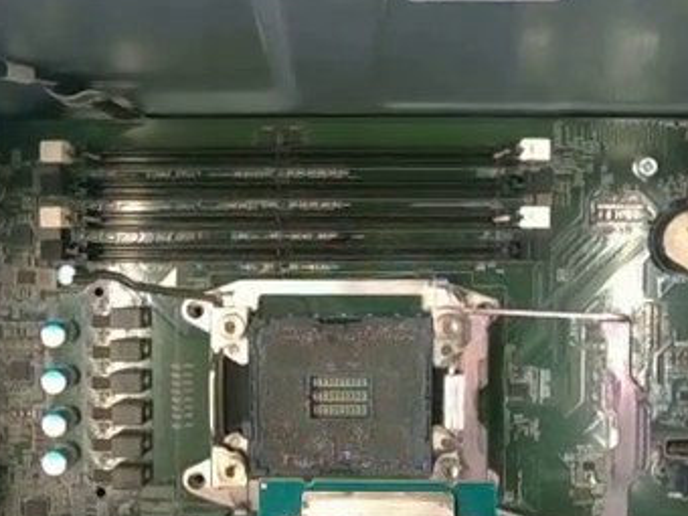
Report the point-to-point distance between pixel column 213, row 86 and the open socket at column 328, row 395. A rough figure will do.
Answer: 104 millimetres.
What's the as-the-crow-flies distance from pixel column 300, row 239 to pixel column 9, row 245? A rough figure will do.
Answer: 97 millimetres.
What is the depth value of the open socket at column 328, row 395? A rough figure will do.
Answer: 260 millimetres.
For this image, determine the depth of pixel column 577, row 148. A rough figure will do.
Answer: 265 millimetres.
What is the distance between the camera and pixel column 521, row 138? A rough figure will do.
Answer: 262 millimetres.
